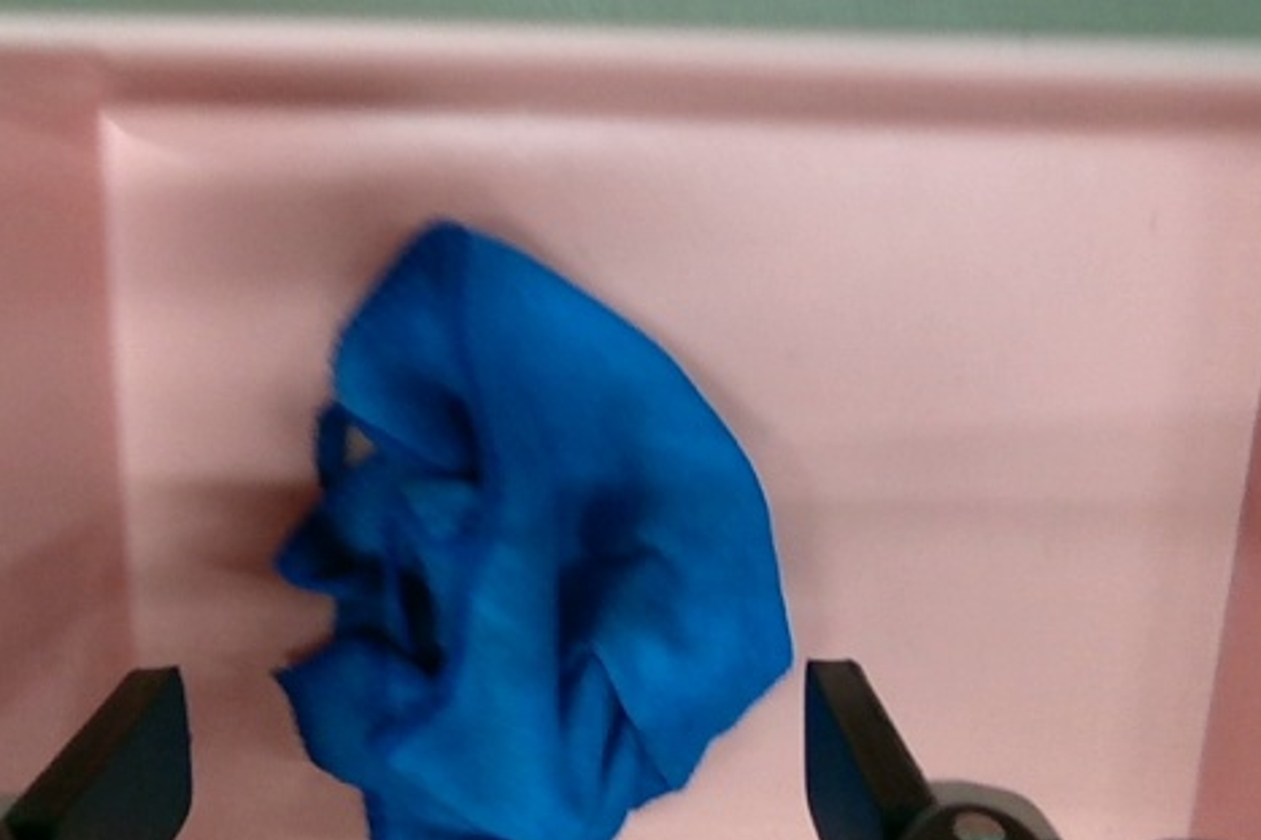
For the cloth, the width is 5.1 inches.
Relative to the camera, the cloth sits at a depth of 9.1 inches.
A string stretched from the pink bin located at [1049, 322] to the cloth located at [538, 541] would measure 5.7 inches.
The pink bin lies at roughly 10.6 inches from the camera.
